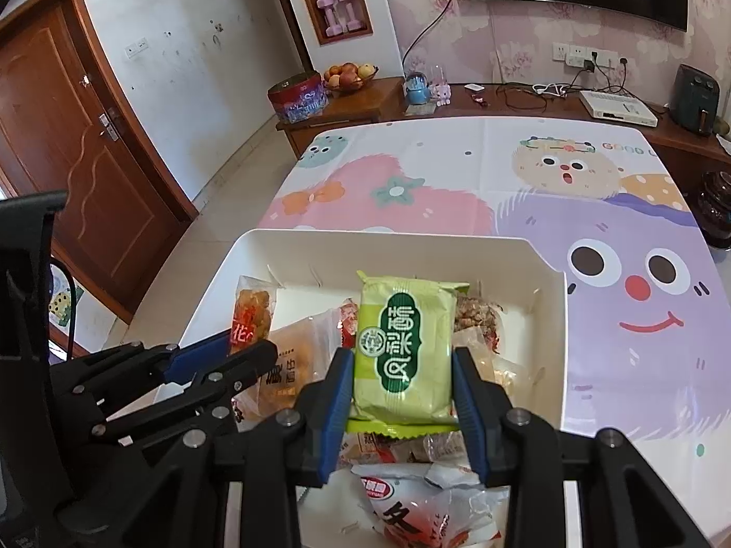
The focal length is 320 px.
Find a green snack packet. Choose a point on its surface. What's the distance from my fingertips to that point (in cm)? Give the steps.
Where the fingertips would meet: at (404, 361), depth: about 12.9 cm
Green snack packet: at (404, 322), depth: about 12.0 cm
Ahead = object depth - fingertip depth = 12.0 - 12.9 = -0.9 cm
Right of the fingertips: about 0.0 cm
Down from the fingertips: about -1.8 cm
Total distance = sqrt(ahead^2 + right^2 + down^2) = sqrt((-0.9)^2 + 0.0^2 + (-1.8)^2) = 2.0 cm
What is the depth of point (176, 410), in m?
0.091
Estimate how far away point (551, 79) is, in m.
1.226
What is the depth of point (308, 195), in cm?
48.9
